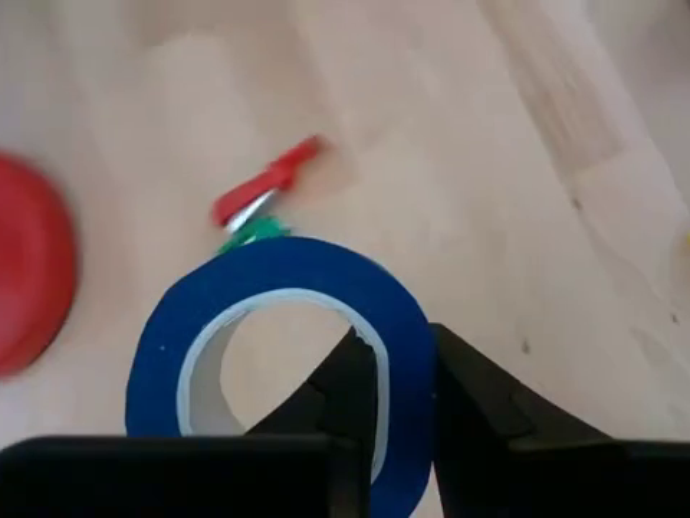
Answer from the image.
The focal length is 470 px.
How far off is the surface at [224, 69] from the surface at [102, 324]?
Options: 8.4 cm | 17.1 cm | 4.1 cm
17.1 cm

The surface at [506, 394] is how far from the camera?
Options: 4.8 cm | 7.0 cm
7.0 cm

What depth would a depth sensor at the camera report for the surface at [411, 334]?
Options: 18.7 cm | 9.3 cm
9.3 cm

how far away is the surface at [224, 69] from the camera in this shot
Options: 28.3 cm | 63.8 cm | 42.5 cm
28.3 cm

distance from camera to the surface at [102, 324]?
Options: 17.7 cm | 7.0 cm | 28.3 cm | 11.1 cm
28.3 cm

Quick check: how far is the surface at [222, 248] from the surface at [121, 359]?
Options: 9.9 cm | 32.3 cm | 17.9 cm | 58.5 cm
9.9 cm

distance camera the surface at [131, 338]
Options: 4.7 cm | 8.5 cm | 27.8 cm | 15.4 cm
27.8 cm

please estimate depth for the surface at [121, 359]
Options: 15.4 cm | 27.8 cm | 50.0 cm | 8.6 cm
27.8 cm

